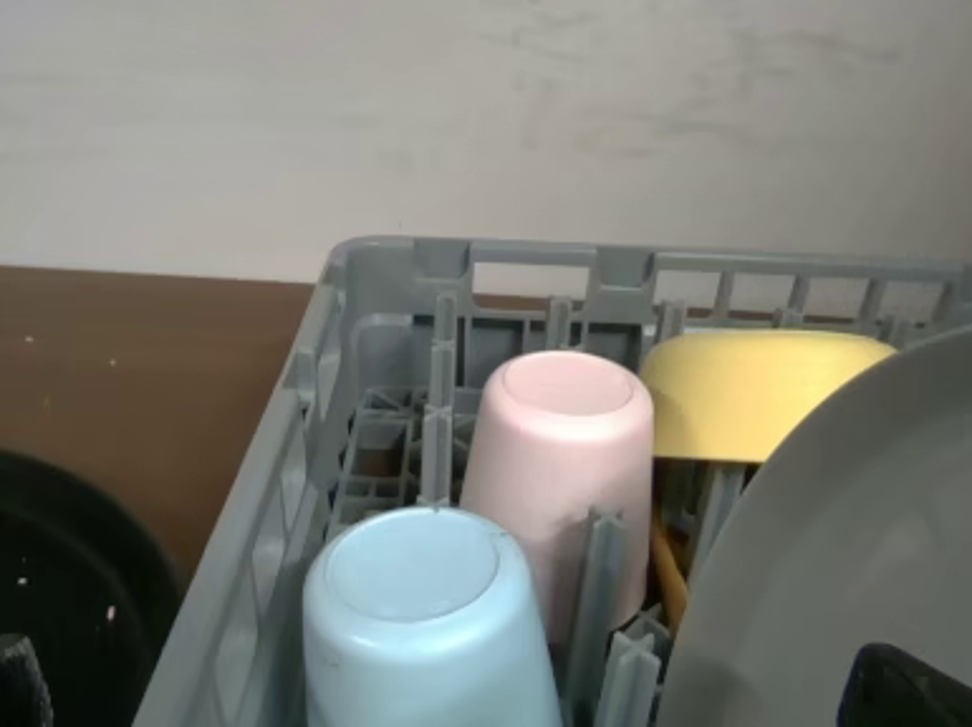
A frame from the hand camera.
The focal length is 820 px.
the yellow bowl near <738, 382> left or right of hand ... right
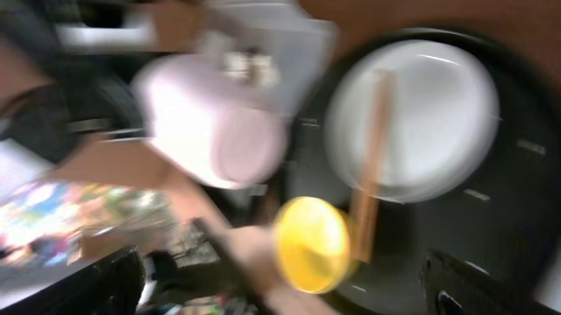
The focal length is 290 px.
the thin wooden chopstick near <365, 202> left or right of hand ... right
